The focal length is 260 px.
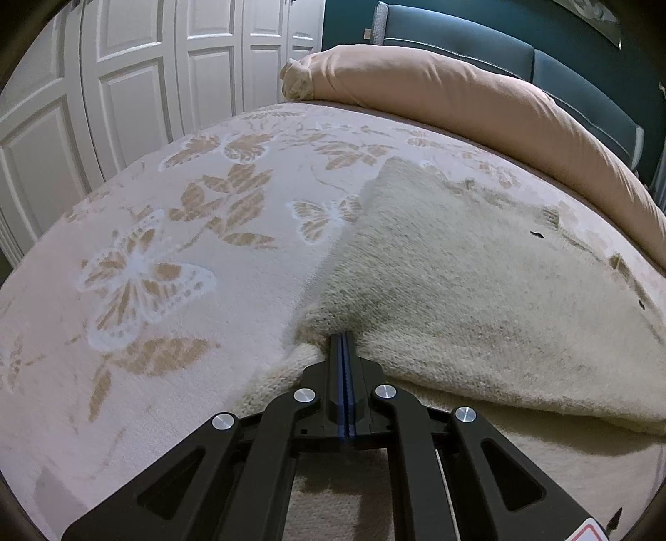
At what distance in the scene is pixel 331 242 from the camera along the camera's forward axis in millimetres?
163

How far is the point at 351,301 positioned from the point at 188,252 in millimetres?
109

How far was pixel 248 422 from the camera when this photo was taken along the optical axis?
0.225ft

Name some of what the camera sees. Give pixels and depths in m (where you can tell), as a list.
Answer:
- small knitted sweater (458, 266): 0.128 m
- long pink duvet (458, 95): 0.403 m
- bed (175, 316): 0.114 m
- teal headboard (583, 91)
- butterfly-patterned bedspread (137, 274): 0.128 m

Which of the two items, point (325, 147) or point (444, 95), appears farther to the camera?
point (444, 95)

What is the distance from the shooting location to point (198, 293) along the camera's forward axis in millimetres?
126

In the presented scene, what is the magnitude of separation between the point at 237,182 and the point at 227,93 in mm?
1143

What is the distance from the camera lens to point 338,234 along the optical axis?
0.555 feet

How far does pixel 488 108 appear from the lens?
391mm

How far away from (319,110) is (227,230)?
0.411 meters

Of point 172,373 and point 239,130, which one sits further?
point 239,130

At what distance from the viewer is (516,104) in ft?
1.158

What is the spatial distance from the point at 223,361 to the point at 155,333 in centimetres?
4.2

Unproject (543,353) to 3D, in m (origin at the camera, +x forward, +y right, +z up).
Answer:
(0.091, 0.102, -0.036)

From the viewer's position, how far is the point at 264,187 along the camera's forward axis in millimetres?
203

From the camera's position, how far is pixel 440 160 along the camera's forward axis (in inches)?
11.96

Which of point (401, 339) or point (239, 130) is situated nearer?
point (401, 339)

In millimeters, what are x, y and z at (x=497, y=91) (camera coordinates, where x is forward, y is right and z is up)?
(361, 352, 406)
